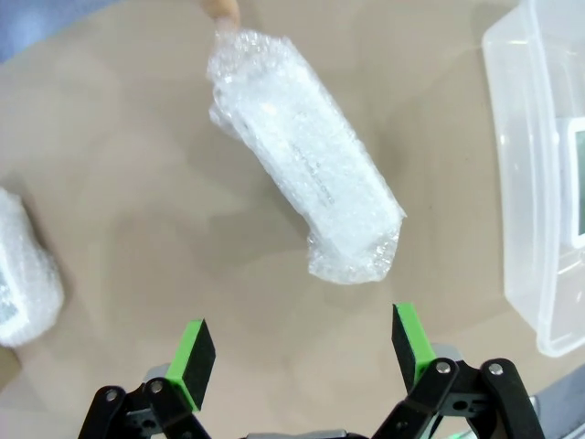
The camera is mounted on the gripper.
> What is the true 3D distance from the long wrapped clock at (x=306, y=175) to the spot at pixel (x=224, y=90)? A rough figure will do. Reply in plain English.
The spot at pixel (x=224, y=90) lies at a distance from the long wrapped clock at (x=306, y=175) of about 3 inches.
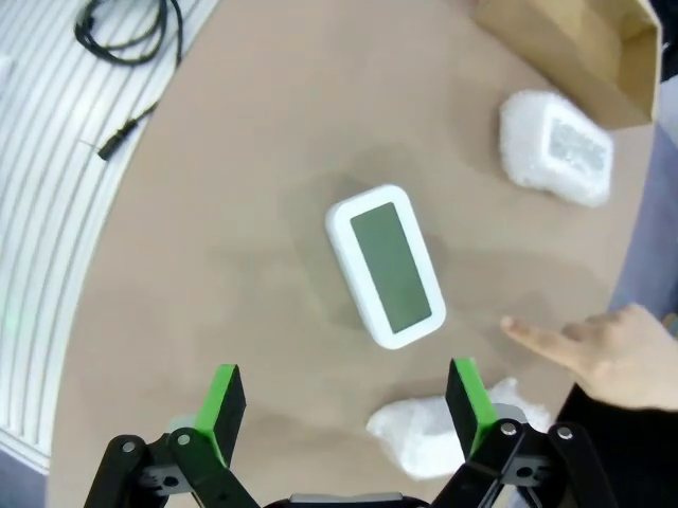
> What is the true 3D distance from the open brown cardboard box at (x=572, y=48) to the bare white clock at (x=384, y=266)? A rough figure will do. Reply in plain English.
The bare white clock at (x=384, y=266) lies at a distance from the open brown cardboard box at (x=572, y=48) of about 12 inches.
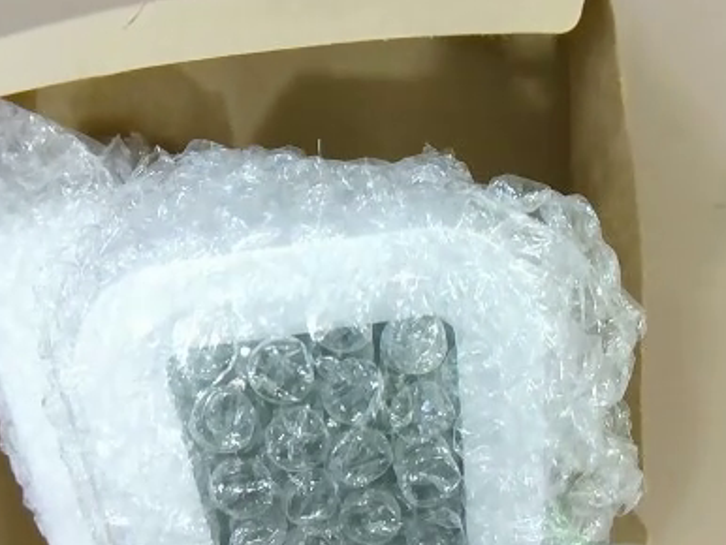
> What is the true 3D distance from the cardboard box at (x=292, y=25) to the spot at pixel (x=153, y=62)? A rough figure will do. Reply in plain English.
The spot at pixel (x=153, y=62) lies at a distance from the cardboard box at (x=292, y=25) of about 1 inch.
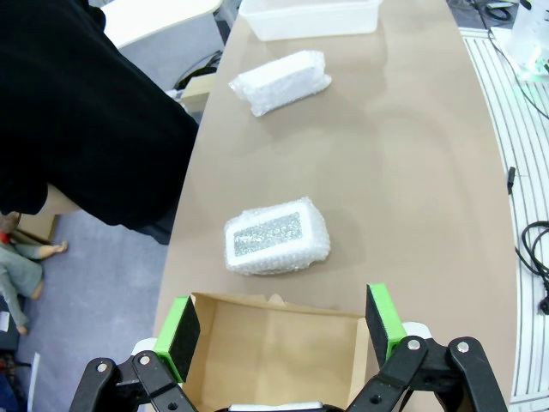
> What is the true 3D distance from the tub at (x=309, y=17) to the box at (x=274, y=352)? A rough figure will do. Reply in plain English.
The box at (x=274, y=352) lies at a distance from the tub at (x=309, y=17) of about 26 inches.
